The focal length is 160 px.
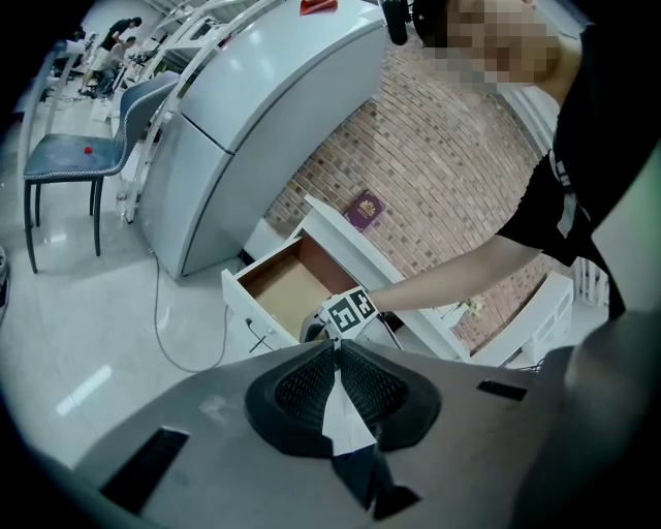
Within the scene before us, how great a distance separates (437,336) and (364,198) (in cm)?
78.3

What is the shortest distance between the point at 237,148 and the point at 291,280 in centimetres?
49.6

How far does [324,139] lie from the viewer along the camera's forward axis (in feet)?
2.759

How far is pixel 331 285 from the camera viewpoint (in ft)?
1.865

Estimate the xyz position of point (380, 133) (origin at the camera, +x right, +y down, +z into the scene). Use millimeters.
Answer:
(287, -819, 787)

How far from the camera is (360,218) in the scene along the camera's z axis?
2.974 ft

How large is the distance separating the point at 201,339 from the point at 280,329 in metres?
0.594

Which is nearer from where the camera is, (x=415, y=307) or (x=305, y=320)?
(x=415, y=307)

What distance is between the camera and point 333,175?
0.901 meters

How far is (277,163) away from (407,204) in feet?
2.538

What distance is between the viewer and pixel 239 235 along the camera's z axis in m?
0.881

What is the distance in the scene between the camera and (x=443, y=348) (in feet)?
1.495

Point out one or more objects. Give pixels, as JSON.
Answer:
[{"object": "grey cabinet", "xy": [259, 114]}]

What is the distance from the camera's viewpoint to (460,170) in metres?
0.769

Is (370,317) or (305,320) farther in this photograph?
(305,320)

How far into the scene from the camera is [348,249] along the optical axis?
452 millimetres

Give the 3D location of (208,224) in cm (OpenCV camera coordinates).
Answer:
(-55.1, -17.7, 56.5)

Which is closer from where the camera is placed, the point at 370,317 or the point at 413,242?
the point at 370,317
